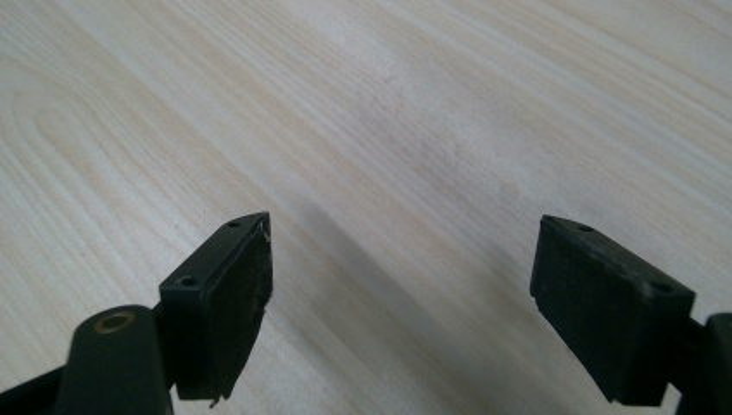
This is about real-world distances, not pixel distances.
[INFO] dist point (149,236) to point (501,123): 12.6 cm
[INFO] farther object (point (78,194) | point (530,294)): point (78,194)
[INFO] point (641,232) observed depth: 11.6 cm
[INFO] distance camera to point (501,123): 12.6 cm
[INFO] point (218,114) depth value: 13.6 cm
